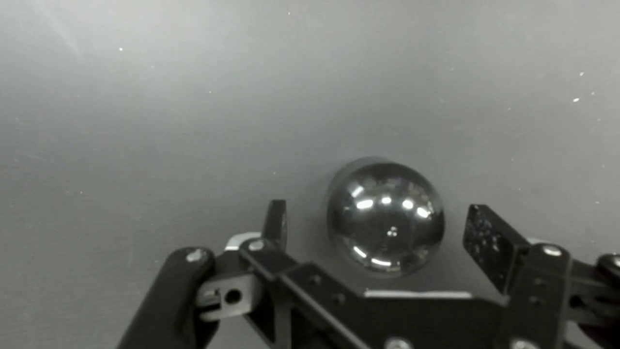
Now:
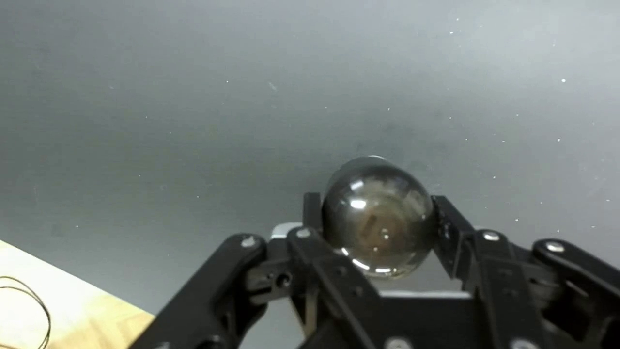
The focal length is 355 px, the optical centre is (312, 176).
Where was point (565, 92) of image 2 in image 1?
out of view
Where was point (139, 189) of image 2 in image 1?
out of view
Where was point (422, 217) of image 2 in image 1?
moved
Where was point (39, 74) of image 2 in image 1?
out of view
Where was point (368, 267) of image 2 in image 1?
moved
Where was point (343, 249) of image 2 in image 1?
moved
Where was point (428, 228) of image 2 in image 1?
on the gripper
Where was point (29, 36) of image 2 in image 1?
out of view
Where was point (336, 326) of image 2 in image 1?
on the gripper
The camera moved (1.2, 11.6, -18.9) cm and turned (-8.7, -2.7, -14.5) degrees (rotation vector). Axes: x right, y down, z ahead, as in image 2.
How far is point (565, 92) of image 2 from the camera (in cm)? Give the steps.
Match in image 1: out of view, so can't triangulate
Depth ~ 36.0 cm
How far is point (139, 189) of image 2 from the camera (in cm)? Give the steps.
Match in image 1: out of view, so can't triangulate
Depth ~ 45.5 cm
